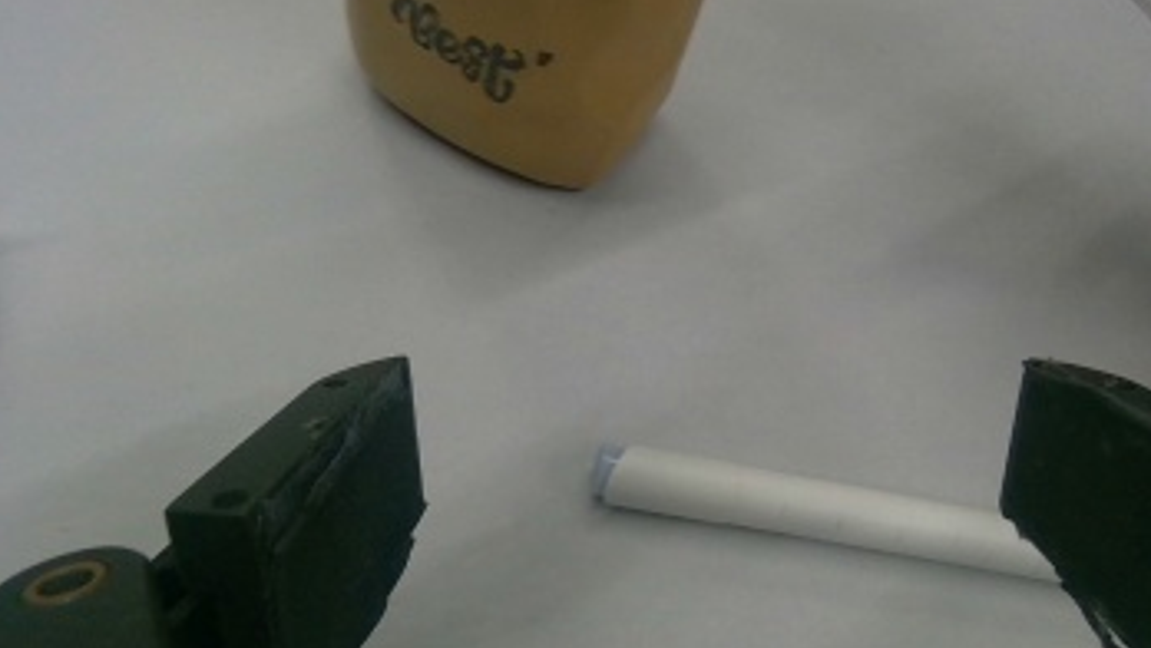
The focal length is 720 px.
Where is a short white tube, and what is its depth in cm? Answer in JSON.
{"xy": [656, 481], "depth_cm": 14.3}
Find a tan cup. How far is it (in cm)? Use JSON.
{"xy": [527, 71], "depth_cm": 15.5}
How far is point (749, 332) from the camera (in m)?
0.18
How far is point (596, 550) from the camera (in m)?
0.14
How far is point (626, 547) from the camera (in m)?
0.14
